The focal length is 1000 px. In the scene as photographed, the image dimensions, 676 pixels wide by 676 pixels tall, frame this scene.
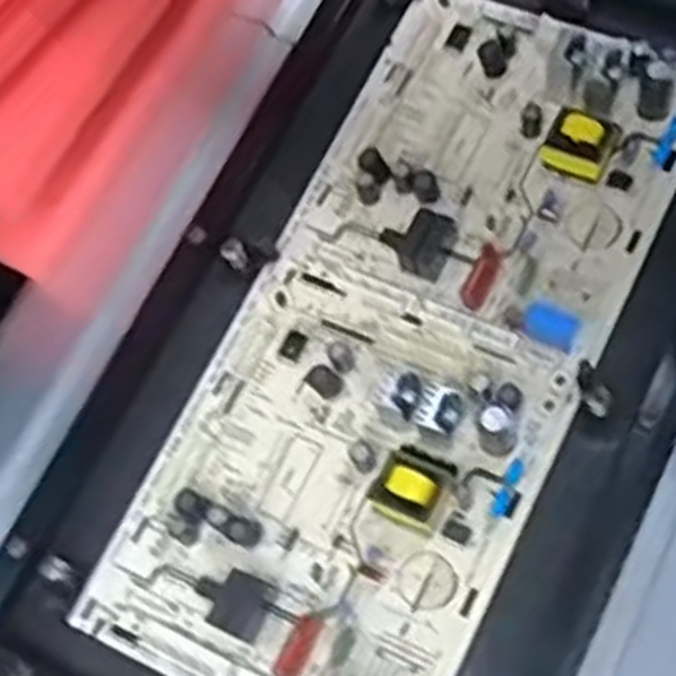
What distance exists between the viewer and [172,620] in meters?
0.35

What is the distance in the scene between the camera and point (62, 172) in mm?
394

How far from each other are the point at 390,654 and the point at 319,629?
25 mm

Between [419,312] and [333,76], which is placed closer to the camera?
[419,312]

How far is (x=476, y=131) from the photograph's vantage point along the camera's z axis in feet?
1.30

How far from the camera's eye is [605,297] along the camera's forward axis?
0.36 m

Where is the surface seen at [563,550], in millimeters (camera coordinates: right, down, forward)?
(76, 72, 333)

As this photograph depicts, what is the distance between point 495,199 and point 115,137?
0.15 metres

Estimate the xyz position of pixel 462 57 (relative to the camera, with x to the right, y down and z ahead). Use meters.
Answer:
(0.050, -0.112, 0.410)

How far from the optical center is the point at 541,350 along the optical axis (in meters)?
0.36

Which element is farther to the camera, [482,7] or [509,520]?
[482,7]

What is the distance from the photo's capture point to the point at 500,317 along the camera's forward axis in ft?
1.20

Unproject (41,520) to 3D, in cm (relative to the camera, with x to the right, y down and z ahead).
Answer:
(-10.5, 6.5, 36.3)

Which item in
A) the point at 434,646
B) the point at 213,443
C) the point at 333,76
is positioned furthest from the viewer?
the point at 333,76

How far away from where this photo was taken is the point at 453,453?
350 mm

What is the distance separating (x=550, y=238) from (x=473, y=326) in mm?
46

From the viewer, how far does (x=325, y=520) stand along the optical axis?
0.35m

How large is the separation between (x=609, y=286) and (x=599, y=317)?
1.4cm

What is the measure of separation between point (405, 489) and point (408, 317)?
7.2 cm

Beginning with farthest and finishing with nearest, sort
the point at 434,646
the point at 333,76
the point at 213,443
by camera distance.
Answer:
the point at 333,76, the point at 213,443, the point at 434,646

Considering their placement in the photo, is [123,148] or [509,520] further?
[123,148]

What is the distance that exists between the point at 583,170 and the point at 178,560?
0.668 ft

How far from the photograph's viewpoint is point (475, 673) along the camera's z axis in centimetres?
32.3
